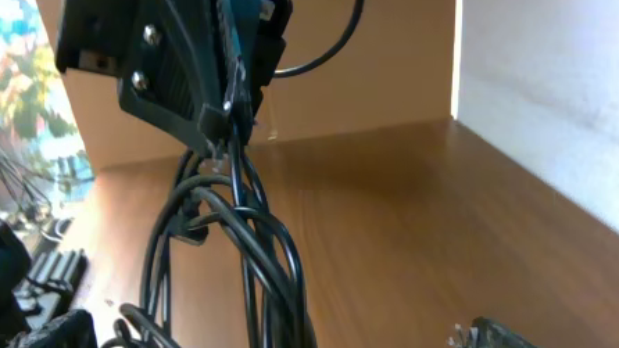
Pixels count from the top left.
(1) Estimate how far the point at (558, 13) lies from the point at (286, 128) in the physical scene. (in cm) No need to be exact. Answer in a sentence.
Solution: The straight-line distance between the point at (286, 128) and the point at (558, 13) is 53 centimeters.
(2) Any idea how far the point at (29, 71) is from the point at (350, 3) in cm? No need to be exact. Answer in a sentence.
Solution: The point at (350, 3) lies at a distance from the point at (29, 71) of about 194 centimeters.
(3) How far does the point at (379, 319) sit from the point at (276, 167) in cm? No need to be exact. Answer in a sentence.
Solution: The distance of the point at (276, 167) from the point at (379, 319) is about 44 centimeters.
